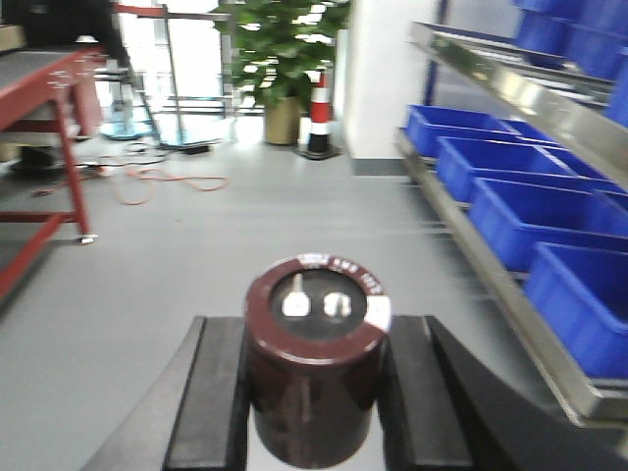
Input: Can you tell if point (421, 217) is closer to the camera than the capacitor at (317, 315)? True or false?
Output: false
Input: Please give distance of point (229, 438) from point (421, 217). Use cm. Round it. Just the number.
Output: 239
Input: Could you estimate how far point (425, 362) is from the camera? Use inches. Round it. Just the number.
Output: 4
